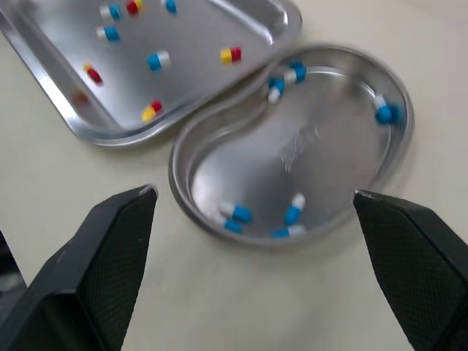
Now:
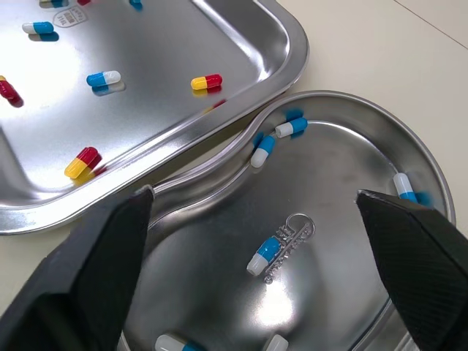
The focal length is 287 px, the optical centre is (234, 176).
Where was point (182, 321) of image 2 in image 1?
[232, 194]
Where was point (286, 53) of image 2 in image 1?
[285, 24]
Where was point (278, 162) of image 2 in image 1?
[288, 97]
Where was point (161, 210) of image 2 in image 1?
[211, 128]
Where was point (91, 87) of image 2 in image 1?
[148, 65]
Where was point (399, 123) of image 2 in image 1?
[371, 57]
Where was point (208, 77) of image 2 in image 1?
[231, 48]
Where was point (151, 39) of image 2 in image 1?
[186, 31]
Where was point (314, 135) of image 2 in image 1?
[313, 78]
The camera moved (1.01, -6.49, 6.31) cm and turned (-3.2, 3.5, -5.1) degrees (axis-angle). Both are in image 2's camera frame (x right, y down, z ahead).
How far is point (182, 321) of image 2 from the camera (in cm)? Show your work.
Same point in image 1: (232, 194)
Lens distortion: small
With the camera's turn undone = (232, 194) rotated by (3.2, -3.5, 5.1) degrees = (214, 177)
Shift in y = 177 − 321 = -144 px
Pixels from centre = 177 − 176 = 1 px
Depth = (focal length × move down − pixels from centre × move ahead) / shift = (287 × (-6.49) − 1 × 6.31) / (-144) = (-1862.63 − 6.31) / (-144) = -1868.94 / (-144) = 13.0 cm
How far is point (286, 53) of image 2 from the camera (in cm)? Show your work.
Same point in image 1: (285, 24)
Lens distortion: small
With the camera's turn undone = (285, 24) rotated by (3.2, -3.5, 5.1) degrees = (283, 9)
Shift in y = 9 − 53 = -44 px
Pixels from centre = 9 − 176 = -167 px
Depth = (focal length × move down − pixels from centre × move ahead) / shift = (287 × (-6.49) − (-167) × 6.31) / (-44) = (-1862.63 − (-1053.77)) / (-44) = -808.86 / (-44) = 18.4 cm
